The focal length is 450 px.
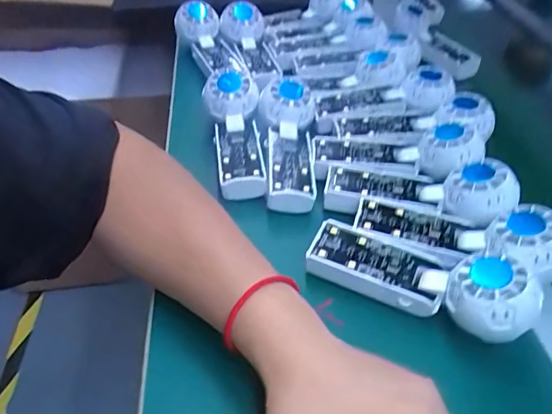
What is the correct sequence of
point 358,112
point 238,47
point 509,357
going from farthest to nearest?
point 238,47, point 358,112, point 509,357

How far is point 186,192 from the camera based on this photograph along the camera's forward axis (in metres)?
0.354

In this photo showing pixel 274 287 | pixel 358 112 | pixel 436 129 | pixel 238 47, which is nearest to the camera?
pixel 274 287

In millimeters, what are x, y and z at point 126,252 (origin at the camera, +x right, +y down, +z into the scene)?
(-116, 35, 351)

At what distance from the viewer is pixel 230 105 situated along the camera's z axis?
1.682ft

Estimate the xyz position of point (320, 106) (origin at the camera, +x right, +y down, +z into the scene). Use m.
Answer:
(0.053, -0.121, 0.544)

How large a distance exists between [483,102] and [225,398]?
0.402 meters

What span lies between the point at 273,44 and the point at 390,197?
1.154ft

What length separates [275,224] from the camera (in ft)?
1.484

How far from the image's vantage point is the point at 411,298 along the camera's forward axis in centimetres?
34.5

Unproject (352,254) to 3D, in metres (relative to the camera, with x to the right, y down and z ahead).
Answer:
(0.063, 0.039, 0.372)

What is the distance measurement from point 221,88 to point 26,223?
0.921ft

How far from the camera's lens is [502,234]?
0.361 metres

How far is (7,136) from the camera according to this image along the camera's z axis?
278 mm

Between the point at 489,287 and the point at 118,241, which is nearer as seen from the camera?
the point at 489,287

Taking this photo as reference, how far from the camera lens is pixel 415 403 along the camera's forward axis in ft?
0.730

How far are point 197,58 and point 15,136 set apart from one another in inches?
16.16

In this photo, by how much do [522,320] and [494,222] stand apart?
8.9cm

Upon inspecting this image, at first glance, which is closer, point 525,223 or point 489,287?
point 489,287

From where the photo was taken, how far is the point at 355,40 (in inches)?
25.81

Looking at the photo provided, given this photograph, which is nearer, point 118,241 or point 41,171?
point 41,171

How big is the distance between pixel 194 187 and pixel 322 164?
146 mm

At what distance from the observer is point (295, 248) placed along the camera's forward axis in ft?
1.518
